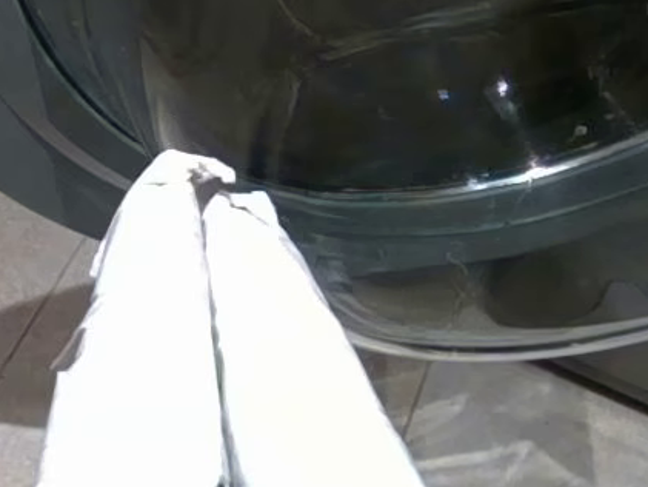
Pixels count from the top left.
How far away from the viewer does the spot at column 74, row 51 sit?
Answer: The spot at column 74, row 51 lies at roughly 37.7 cm from the camera.
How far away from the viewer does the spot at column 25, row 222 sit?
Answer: The spot at column 25, row 222 lies at roughly 88.5 cm from the camera.
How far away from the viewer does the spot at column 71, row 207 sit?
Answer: The spot at column 71, row 207 lies at roughly 45.1 cm from the camera.
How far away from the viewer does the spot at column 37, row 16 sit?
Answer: The spot at column 37, row 16 lies at roughly 36.0 cm from the camera.
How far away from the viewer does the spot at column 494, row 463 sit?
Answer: The spot at column 494, row 463 lies at roughly 85.9 cm from the camera.
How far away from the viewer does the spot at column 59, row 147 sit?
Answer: The spot at column 59, row 147 lies at roughly 41.5 cm from the camera.
